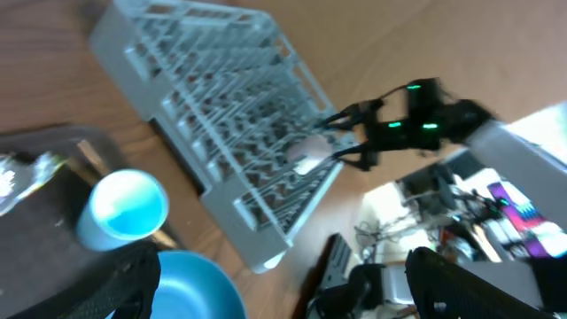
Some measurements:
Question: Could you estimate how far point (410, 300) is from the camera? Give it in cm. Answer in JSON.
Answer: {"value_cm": 44.0}

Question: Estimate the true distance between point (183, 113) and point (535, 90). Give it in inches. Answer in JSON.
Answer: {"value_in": 33.8}

